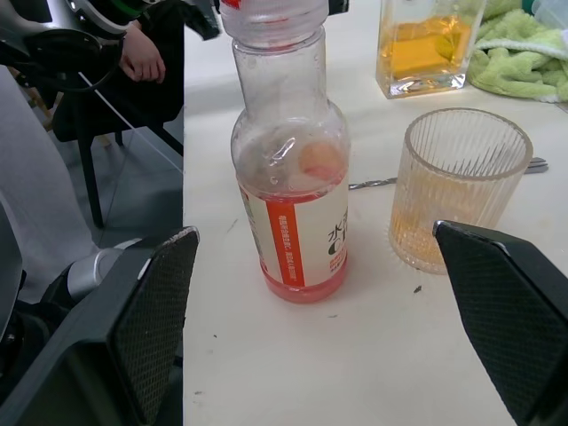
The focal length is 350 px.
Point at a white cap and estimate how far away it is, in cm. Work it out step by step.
Location: (257, 22)
Edge pixels: (224, 23), (322, 23)
Size in pixels = 322 - 224 = 98 px
True size ~ 3.7 cm
Distance = focal length * true size / size in pixels = 350 * 3.7 / 98 = 13.2 cm
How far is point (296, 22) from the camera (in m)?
0.123
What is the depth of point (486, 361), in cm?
8.0
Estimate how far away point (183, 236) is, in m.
0.093
